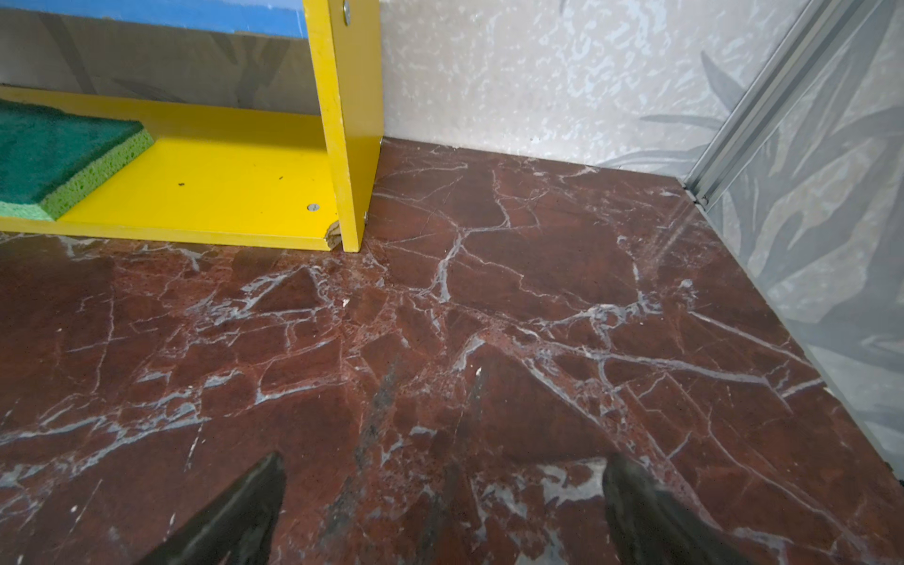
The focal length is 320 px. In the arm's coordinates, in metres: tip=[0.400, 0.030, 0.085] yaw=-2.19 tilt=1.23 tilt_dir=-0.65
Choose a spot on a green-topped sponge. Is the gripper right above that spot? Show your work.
Green-topped sponge: pixel (64, 151)
Spot straight below the gripper: (422, 519)
Error right in the image ≈ -0.290 m
Error up in the image ≈ 0.218 m
Image right, in the arm's axes = (cos(yaw), sin(yaw)) = (cos(-2.19), sin(-2.19)) = (-0.580, -0.814)
Image up, in the arm's axes = (-sin(yaw), cos(yaw)) = (0.814, -0.580)
Move = error right · image right + error up · image up = -0.290 · (-0.580, -0.814) + 0.218 · (0.814, -0.580) = (0.346, 0.110) m
Goal = tip + move = (0.400, 0.030) + (0.346, 0.110) = (0.746, 0.140) m
Distance to move = √(0.346² + 0.110²) = 0.363 m
Lined up (within 0.02 m)? 0.363 ≥ 0.02, so no
